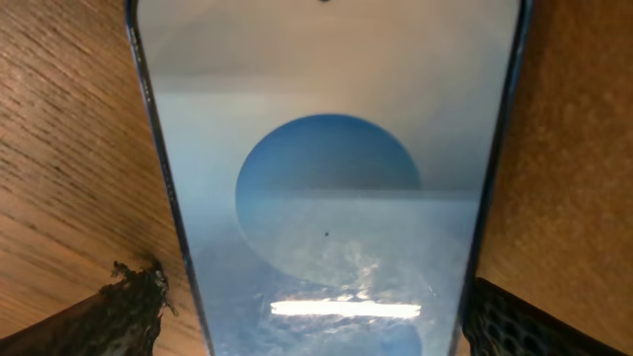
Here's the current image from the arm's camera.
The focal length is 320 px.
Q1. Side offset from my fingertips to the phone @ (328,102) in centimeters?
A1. Right 0.4 cm.

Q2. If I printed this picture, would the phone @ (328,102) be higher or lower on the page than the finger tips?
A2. Higher.

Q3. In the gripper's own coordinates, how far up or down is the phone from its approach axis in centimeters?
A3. Up 5.6 cm.

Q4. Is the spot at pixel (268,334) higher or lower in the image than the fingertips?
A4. Lower.

